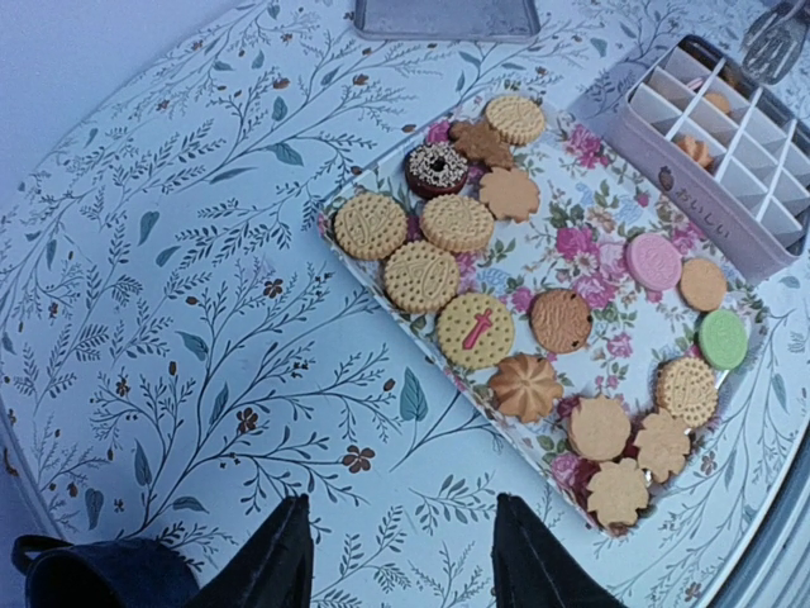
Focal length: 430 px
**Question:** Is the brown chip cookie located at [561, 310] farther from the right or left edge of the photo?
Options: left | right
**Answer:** left

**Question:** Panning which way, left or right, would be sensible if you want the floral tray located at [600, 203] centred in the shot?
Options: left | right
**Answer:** right

